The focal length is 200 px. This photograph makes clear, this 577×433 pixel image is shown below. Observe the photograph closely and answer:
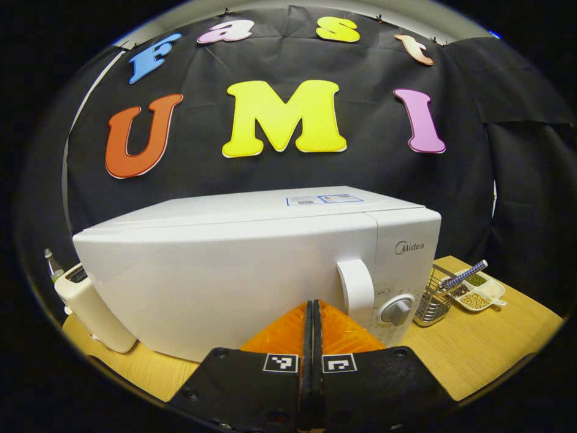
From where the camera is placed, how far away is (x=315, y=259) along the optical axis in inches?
5.29

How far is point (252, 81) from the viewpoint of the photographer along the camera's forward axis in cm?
44.8

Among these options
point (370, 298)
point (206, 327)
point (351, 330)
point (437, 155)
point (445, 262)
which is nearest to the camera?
point (351, 330)

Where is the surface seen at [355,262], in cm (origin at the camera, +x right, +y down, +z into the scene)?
(4.8, 3.9, 13.3)

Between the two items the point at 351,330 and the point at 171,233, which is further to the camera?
the point at 171,233

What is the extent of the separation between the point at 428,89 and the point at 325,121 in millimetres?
468

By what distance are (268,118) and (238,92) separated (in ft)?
0.459

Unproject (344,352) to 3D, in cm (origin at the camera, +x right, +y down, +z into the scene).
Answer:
(2.4, 7.7, 7.2)

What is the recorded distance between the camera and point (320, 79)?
46.2 cm

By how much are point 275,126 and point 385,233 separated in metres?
0.476

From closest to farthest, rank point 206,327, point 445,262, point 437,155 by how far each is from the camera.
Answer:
point 206,327
point 445,262
point 437,155

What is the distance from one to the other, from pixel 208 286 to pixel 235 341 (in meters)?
0.081

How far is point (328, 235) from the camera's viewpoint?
131mm

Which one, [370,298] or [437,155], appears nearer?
[370,298]

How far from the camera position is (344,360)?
2.35 inches

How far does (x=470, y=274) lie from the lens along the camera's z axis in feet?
0.613

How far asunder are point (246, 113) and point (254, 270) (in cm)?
50.9

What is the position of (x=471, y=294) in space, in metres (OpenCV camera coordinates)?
(0.366, 0.186, 0.235)

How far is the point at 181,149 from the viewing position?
1.516 feet

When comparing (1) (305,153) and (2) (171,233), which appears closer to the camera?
(2) (171,233)

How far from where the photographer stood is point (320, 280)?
0.454 ft

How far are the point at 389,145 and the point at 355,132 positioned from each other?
0.113 metres

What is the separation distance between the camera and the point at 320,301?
13.5 cm
